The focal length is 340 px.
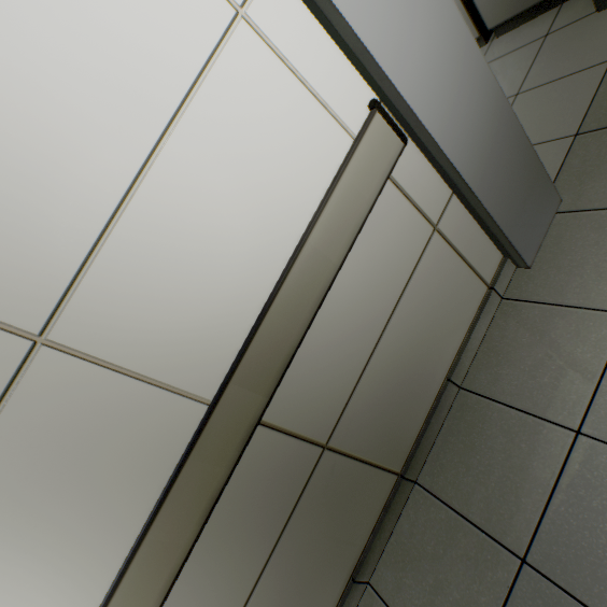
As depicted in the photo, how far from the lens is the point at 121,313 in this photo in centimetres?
90

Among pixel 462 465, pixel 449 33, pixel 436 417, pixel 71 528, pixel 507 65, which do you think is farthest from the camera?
pixel 507 65

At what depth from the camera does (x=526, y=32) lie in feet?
8.74

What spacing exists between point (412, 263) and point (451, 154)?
1.38ft

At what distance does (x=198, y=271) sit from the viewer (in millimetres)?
990

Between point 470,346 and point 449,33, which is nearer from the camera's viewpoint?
point 449,33

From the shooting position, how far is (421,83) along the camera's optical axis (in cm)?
121

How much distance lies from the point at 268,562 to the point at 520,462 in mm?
1054

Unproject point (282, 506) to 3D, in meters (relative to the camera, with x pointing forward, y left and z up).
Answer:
(1.26, 0.08, -0.76)

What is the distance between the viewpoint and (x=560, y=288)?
5.18 feet

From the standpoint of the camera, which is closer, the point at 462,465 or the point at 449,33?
the point at 449,33

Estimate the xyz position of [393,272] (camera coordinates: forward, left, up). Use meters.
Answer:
(1.38, -0.35, 0.12)

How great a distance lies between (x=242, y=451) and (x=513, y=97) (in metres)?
2.81

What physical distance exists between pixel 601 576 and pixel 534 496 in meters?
0.26

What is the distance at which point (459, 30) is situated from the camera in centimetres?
126

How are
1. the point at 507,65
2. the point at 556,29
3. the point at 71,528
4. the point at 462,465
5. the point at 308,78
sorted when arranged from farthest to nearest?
1. the point at 507,65
2. the point at 556,29
3. the point at 462,465
4. the point at 308,78
5. the point at 71,528

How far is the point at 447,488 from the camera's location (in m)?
1.50

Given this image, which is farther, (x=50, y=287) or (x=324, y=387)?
(x=324, y=387)

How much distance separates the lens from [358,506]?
1.47 metres

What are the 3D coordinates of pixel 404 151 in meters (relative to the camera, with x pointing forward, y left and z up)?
(1.32, -0.38, 0.57)

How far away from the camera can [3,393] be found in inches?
31.2

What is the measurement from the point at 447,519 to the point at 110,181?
68.4 inches

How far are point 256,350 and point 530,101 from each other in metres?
2.47
